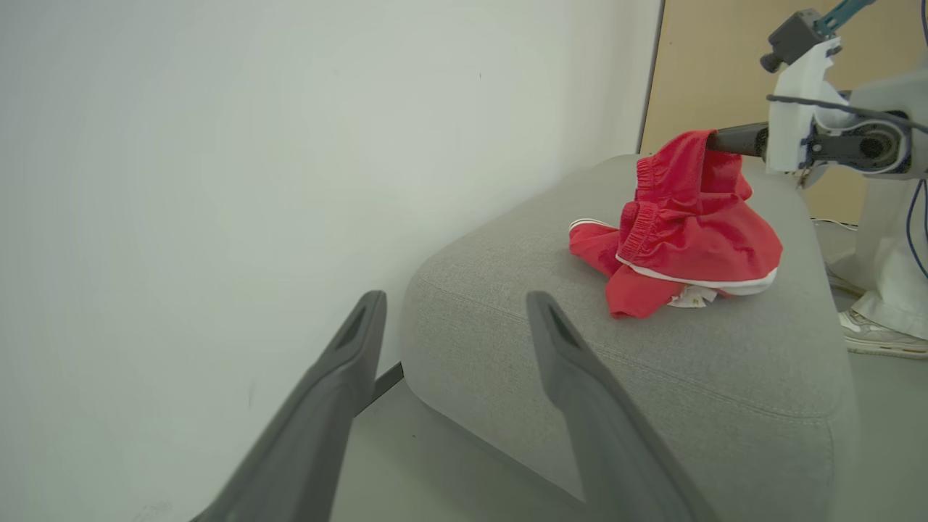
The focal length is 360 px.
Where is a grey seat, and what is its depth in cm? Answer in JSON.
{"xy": [733, 370], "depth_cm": 31.7}
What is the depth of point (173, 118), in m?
0.353
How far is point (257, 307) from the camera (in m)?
0.480
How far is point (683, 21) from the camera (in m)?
1.254
